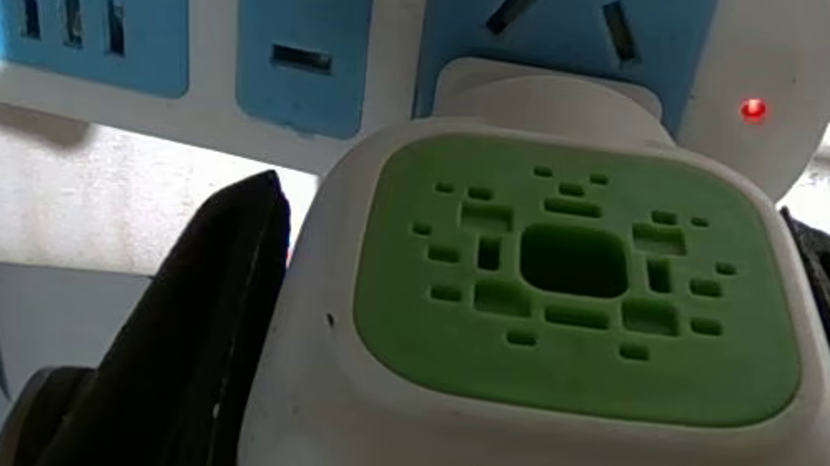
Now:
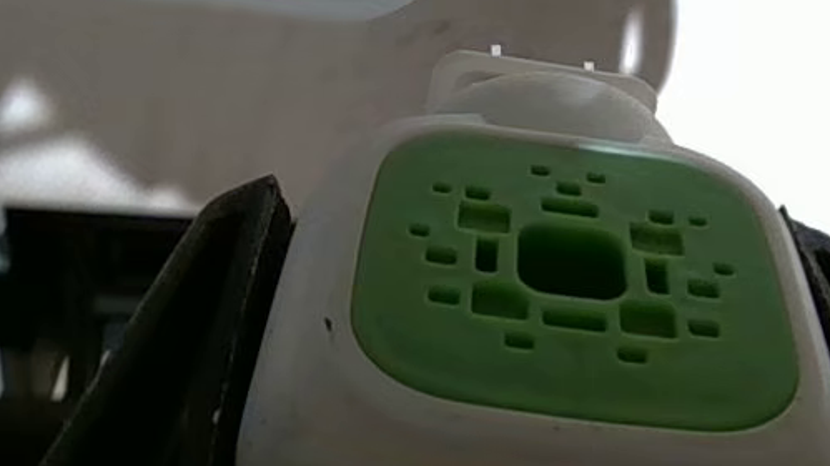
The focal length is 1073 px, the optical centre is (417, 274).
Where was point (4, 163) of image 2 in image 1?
hidden
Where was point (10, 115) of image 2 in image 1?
hidden
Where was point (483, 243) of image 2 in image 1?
on the gripper
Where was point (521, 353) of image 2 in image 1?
on the gripper
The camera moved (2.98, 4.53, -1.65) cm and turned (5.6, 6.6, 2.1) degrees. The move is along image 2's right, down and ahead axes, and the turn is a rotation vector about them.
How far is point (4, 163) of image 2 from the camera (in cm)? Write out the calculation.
In image 1: hidden, so can't triangulate
Estimated depth ≈ 24.4 cm
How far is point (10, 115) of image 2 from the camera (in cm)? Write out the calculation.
In image 1: hidden, so can't triangulate
Estimated depth ≈ 23.7 cm
